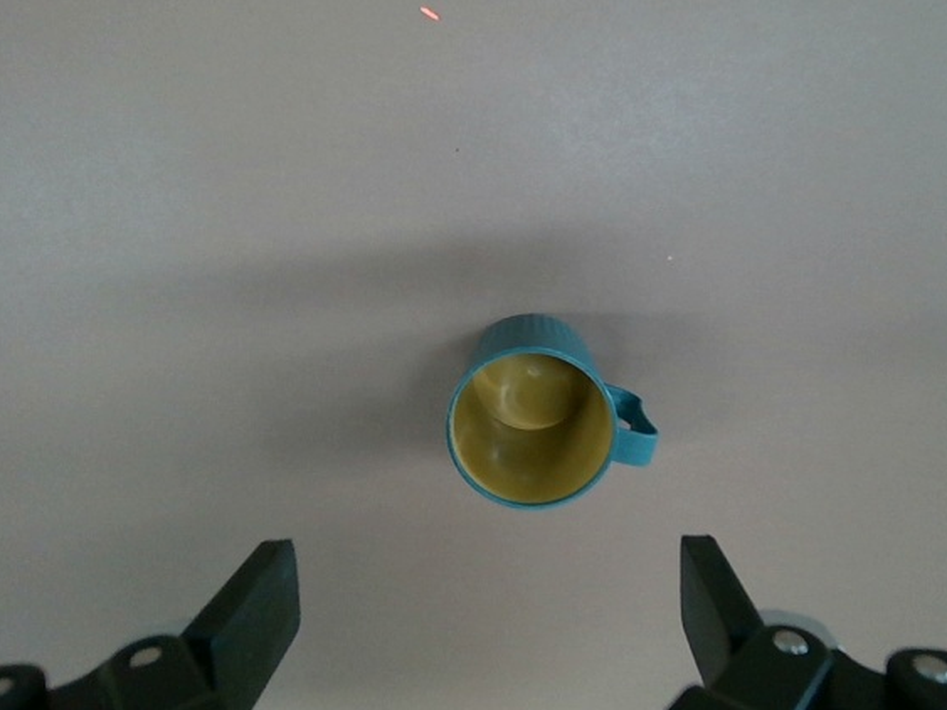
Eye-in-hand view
Suppose the image is cut down the middle and the two halves trade places. Would the handle located at column 634, row 443 then sit in the left-hand half? Answer: Yes
To tow the handle located at column 634, row 443 further from the centre of the photo, which side of it should the rope be tied to, left or right? Answer: Right
